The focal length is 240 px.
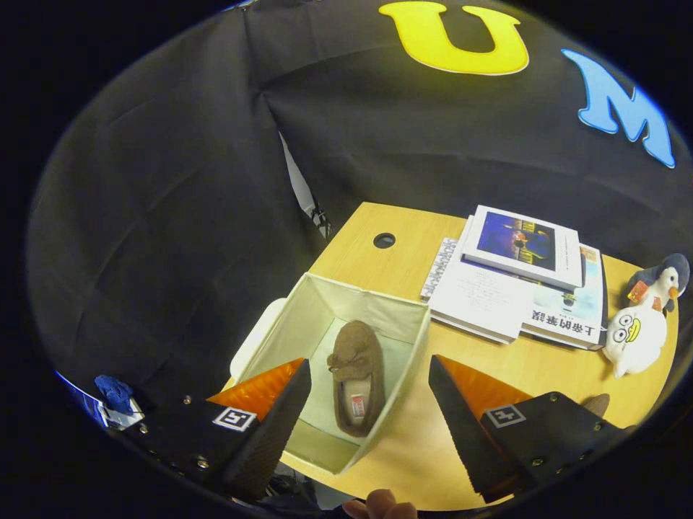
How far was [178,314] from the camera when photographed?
65.3 centimetres

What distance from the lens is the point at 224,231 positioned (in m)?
0.739

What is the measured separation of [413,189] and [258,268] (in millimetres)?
647

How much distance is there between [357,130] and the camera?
1.959 feet

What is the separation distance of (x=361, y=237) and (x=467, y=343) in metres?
0.420

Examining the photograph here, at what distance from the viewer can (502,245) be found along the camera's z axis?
0.364 metres

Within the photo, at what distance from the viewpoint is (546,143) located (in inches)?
12.72

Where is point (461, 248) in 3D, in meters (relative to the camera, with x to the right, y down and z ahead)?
(0.221, -0.027, 0.420)

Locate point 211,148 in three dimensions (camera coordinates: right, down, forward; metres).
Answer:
(-0.450, -0.415, 0.595)

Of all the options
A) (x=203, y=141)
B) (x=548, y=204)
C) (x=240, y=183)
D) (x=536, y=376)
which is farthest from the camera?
(x=240, y=183)

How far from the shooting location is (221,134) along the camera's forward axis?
0.599m

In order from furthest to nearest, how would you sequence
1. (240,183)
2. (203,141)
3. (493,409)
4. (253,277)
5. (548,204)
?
(253,277), (240,183), (203,141), (548,204), (493,409)

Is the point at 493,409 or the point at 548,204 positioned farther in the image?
the point at 548,204

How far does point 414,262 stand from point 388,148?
1.254 ft

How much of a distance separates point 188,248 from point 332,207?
57.1 centimetres

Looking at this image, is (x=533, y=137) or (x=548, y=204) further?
(x=548, y=204)

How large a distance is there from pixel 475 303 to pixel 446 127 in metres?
0.477

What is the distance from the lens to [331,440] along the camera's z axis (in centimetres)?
28.4

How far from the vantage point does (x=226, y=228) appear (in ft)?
2.431

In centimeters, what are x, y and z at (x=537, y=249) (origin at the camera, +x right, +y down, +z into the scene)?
(34.6, -2.7, 33.0)

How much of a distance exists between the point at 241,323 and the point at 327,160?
0.781 metres

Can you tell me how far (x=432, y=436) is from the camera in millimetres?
256

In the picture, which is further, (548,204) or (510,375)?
(548,204)
